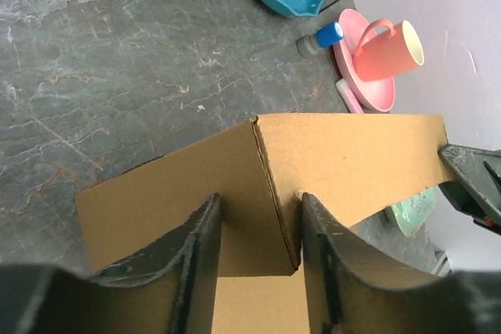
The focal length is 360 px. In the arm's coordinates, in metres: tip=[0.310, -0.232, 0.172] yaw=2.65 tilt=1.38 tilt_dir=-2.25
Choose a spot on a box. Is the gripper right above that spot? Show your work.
Box: at (363, 163)
Spot straight below the gripper: (260, 202)
Gap right in the image: about 0.060 m
Gap up in the image: about 0.031 m
Image right, in the arm's axes = (cos(yaw), sin(yaw)) = (cos(2.65), sin(2.65)) = (-0.882, 0.472)
Image up, in the arm's axes = (-sin(yaw), cos(yaw)) = (-0.472, -0.882)
Move = gap right * image right + gap up * image up = 0.060 * (-0.882, 0.472) + 0.031 * (-0.472, -0.882) = (-0.068, 0.001) m
Target = tip + move = (0.310, -0.232) + (-0.068, 0.001) = (0.242, -0.231) m
Distance to move = sqrt((-0.068)^2 + 0.001^2) = 0.068 m
Lined up (within 0.02 m)? 0.068 >= 0.02, so no
